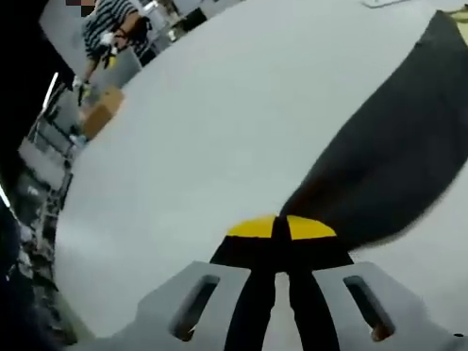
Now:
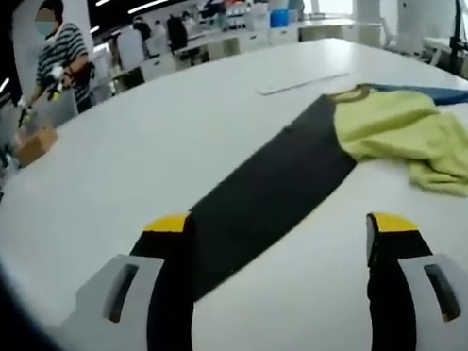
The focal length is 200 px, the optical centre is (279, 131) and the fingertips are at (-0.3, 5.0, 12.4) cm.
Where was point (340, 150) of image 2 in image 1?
out of view
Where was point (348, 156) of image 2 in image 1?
out of view
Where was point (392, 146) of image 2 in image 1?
out of view
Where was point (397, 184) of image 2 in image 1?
out of view
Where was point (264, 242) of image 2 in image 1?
[433, 186]
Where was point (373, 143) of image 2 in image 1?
out of view
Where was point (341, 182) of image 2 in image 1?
out of view
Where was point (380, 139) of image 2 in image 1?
out of view
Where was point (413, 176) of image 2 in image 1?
out of view
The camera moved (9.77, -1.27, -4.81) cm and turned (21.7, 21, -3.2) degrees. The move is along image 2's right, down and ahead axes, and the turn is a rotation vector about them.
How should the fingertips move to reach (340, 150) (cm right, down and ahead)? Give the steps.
Same point in image 1: out of view, so can't triangulate
Estimated depth: about 28.9 cm
Right of the camera: about 9.1 cm
Down from the camera: about 2.8 cm
Offset = (right, down, depth) - fingertips = (9.1, 2.8, 28.9) - (-0.3, 5.0, 12.4) = (9.4, -2.2, 16.5) cm
Would closing now pinch that exact spot? no
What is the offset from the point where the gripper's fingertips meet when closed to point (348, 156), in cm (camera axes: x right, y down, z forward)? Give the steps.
Same point in image 1: out of view, so can't triangulate
Estimated depth: about 27.5 cm
Right of the camera: about 10.0 cm
Down from the camera: about 3.5 cm
Offset = (right, down, depth) - fingertips = (10.0, 3.5, 27.5) - (-0.3, 5.0, 12.4) = (10.3, -1.5, 15.1) cm
Would closing now pinch that exact spot? no
